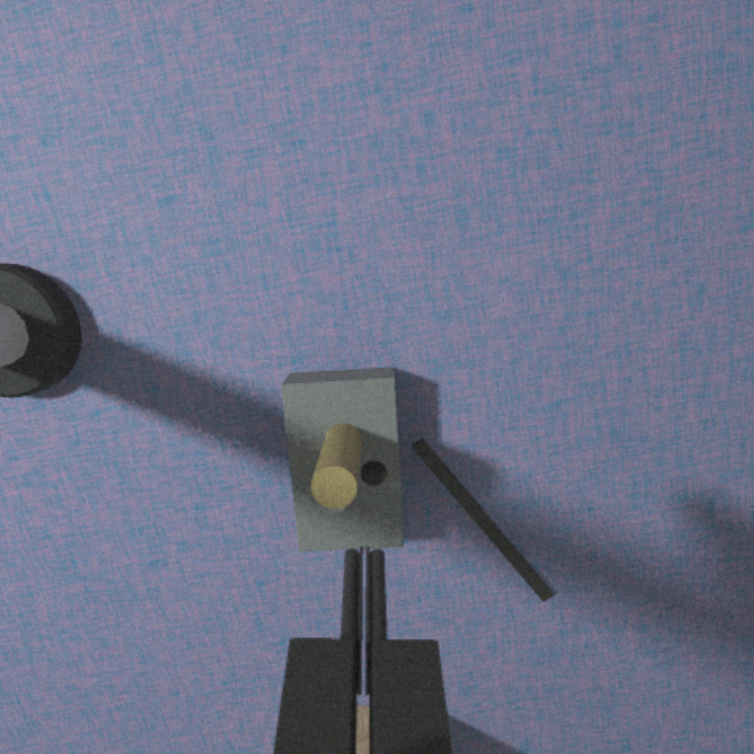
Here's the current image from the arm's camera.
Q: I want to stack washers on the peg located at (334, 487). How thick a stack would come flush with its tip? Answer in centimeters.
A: 6.9
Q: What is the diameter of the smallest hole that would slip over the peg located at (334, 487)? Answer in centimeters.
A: 2.3
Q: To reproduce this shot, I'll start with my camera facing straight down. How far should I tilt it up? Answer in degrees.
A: 13
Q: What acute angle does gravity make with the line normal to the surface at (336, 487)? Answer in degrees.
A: 0
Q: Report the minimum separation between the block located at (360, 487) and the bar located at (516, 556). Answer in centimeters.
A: 1.0
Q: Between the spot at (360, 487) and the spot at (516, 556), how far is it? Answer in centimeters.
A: 13.5
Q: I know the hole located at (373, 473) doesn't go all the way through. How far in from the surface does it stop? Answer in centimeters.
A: 2.7
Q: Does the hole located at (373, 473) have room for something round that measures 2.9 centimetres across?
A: nope
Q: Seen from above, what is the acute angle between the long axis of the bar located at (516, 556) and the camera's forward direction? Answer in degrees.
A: 40
